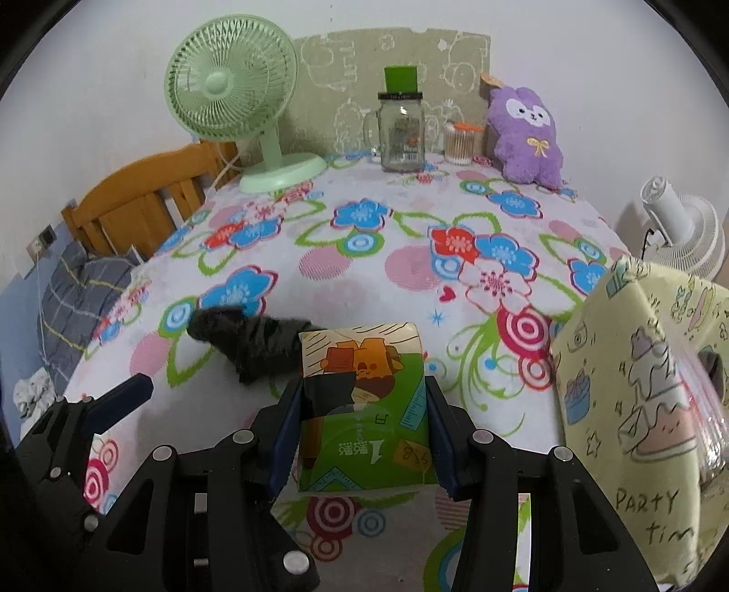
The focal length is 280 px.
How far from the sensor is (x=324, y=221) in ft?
1.074

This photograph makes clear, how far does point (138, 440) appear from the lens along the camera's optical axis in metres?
0.152

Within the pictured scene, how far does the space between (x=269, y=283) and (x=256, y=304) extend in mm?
29

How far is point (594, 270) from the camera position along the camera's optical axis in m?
0.231

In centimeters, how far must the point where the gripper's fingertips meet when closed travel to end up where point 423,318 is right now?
9.8

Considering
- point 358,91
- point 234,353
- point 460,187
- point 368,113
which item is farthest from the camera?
point 368,113

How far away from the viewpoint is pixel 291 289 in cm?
24.8

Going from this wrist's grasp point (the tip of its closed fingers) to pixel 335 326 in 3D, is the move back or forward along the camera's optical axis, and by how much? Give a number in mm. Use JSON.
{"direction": "forward", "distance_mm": 85}

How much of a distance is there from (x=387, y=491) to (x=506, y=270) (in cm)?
22.4

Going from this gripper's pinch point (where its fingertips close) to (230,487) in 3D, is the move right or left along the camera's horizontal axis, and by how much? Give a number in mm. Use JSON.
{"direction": "left", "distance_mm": 34}

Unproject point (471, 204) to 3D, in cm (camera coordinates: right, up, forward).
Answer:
(14.3, 14.2, 33.1)

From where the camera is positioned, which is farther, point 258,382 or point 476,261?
point 476,261

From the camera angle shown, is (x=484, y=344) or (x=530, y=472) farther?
(x=484, y=344)

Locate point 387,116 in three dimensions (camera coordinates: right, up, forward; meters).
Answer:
(0.039, 0.301, 0.355)

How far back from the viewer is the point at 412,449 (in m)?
0.089

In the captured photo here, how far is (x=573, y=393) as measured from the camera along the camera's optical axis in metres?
0.127

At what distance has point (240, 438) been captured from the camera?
74mm

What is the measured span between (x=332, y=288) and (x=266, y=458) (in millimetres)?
184

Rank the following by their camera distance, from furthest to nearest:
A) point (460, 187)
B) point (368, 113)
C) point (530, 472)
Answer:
point (368, 113) > point (460, 187) > point (530, 472)

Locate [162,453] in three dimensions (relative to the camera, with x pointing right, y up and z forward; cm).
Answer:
(-6.1, -4.3, 6.1)

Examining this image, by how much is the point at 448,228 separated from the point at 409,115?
0.705ft

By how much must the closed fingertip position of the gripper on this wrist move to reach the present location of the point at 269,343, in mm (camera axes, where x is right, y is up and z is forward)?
(-62, 16, 46)

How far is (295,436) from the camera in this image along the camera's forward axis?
0.305ft

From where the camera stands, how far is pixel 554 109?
0.367 m

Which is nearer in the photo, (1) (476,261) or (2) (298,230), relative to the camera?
(1) (476,261)

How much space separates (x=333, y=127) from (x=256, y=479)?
608 mm

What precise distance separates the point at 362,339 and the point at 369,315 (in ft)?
0.327
